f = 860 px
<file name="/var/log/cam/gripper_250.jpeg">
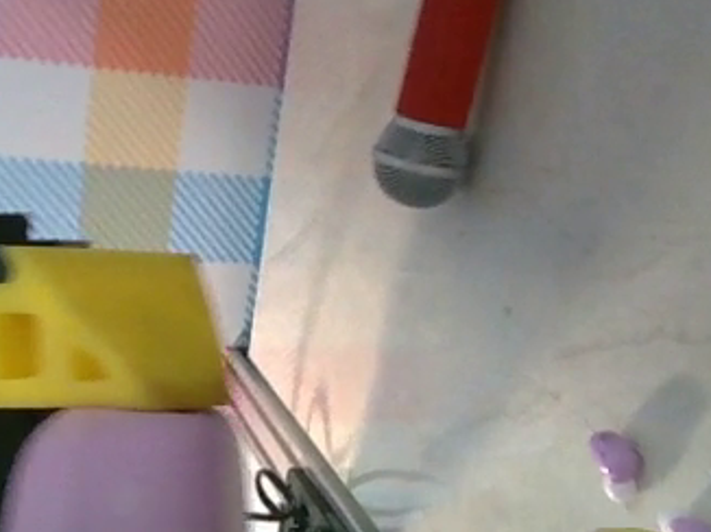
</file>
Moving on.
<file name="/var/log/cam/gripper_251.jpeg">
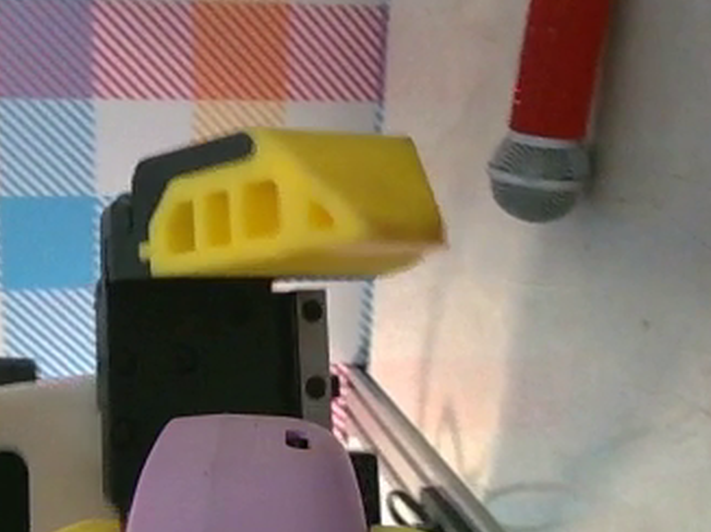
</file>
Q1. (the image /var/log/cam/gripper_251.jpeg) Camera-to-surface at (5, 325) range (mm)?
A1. 762 mm

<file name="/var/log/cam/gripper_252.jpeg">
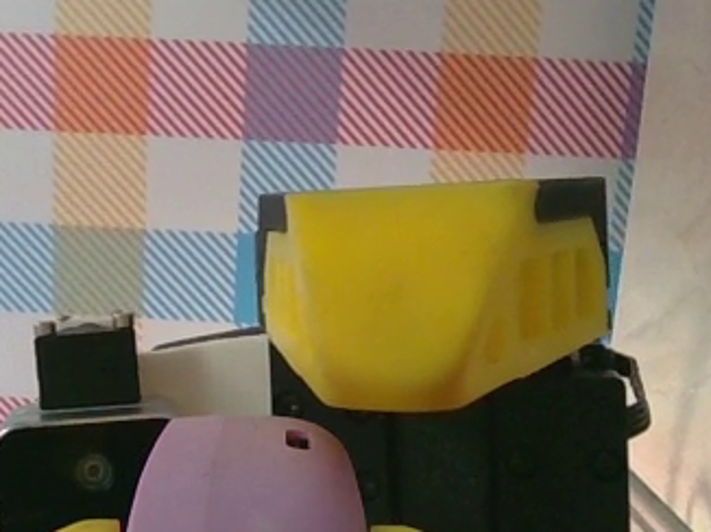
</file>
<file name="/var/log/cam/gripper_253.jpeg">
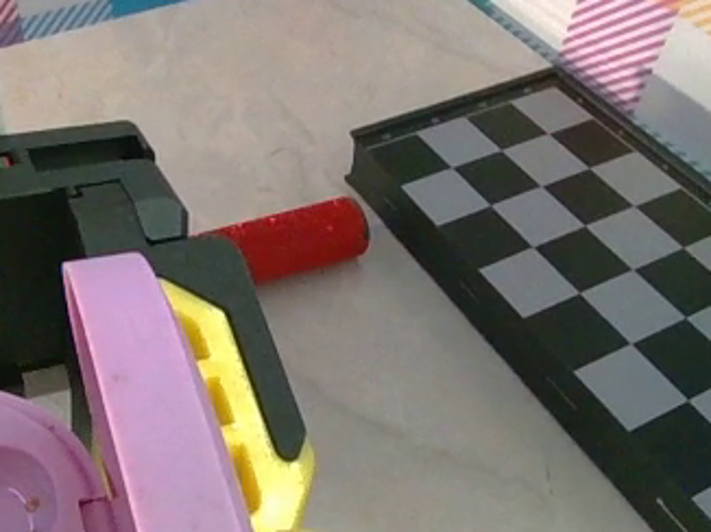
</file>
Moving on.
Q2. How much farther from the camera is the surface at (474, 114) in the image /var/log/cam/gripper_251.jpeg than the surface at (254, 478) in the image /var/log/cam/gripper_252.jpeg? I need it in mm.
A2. 502 mm

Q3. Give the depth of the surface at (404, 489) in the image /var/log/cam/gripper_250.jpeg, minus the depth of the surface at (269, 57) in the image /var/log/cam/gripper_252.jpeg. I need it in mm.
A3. -249 mm

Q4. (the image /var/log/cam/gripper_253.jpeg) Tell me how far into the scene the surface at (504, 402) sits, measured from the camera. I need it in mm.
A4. 492 mm

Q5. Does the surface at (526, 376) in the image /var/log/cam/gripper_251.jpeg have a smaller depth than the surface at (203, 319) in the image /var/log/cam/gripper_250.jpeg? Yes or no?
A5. No

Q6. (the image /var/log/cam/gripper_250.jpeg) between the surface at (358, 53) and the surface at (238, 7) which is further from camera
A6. The surface at (238, 7)

